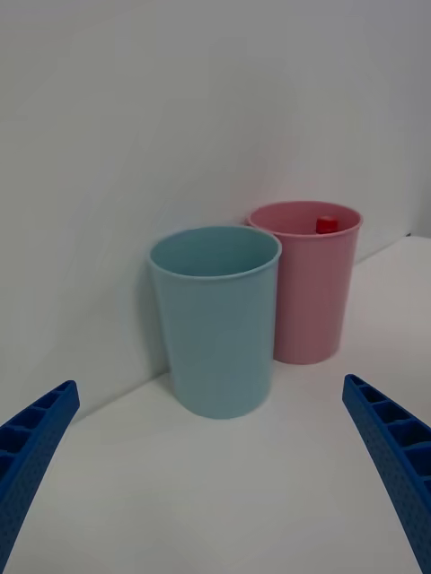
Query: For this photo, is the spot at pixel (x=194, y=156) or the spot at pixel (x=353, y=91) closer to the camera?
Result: the spot at pixel (x=194, y=156)
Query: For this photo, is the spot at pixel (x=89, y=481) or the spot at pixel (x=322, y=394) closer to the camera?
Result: the spot at pixel (x=89, y=481)
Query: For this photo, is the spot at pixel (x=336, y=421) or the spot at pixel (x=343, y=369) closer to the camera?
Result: the spot at pixel (x=336, y=421)
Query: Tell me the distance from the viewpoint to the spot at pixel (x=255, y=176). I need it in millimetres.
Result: 550 millimetres
